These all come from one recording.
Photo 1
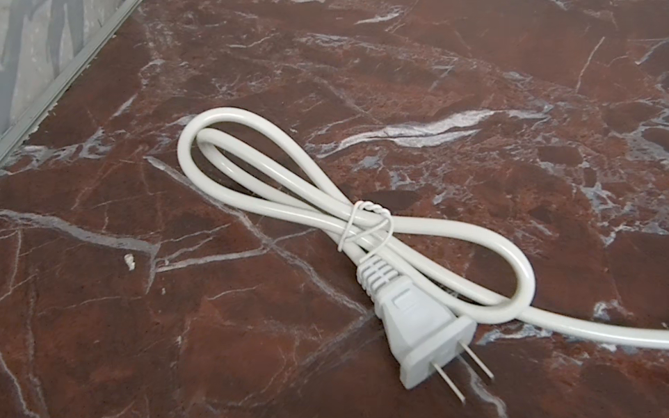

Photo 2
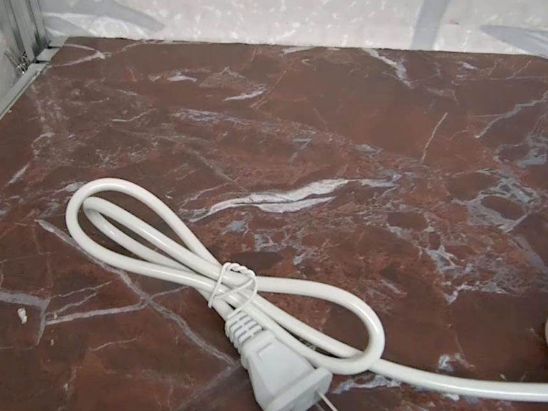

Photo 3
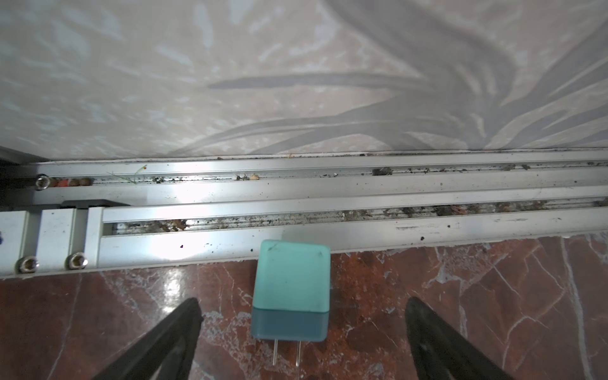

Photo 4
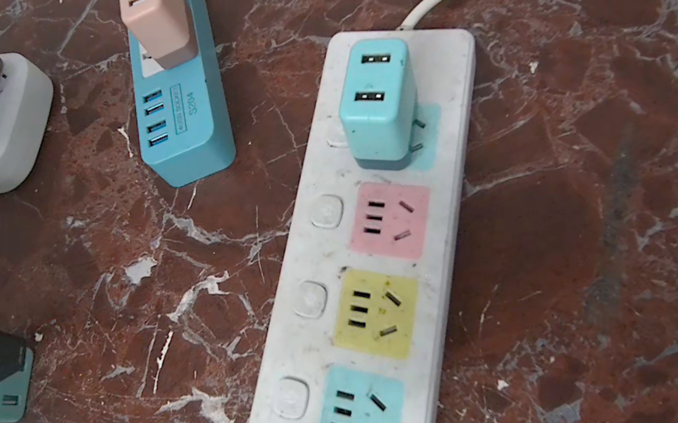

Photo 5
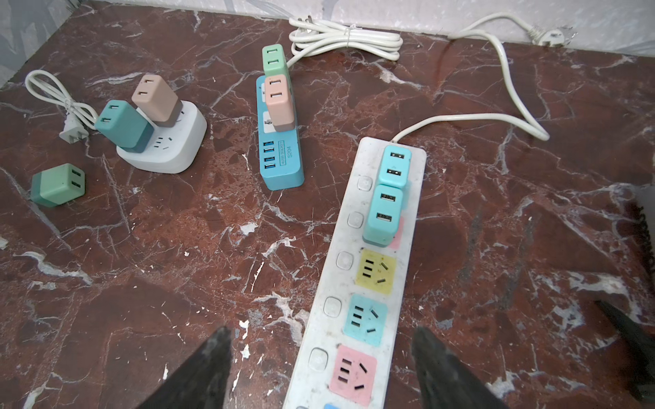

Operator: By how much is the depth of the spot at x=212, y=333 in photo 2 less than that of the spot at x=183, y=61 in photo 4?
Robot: 10.4 centimetres
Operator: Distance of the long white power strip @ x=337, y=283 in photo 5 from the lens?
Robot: 22.4 centimetres
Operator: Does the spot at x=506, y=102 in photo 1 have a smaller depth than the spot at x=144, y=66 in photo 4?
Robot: Yes
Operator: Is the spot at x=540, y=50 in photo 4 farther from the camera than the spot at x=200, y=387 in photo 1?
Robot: Yes
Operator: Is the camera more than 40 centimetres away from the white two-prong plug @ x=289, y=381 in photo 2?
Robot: No
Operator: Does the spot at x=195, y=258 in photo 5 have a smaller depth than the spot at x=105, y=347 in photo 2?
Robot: No
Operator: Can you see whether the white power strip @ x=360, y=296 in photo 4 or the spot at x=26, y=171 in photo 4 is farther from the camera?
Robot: The spot at x=26, y=171 in photo 4
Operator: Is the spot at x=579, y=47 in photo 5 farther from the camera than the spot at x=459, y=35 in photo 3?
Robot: Yes
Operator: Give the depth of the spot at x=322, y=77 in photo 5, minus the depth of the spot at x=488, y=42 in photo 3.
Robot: 27.1 centimetres
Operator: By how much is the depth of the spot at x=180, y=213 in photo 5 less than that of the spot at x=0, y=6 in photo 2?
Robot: 8.6 centimetres
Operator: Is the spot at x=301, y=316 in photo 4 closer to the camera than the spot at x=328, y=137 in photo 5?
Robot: Yes
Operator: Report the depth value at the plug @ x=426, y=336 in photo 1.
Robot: 16.8 centimetres
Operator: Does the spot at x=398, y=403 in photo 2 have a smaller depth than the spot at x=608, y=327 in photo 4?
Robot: Yes
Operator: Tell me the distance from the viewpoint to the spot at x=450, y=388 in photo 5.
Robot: 6.7 centimetres
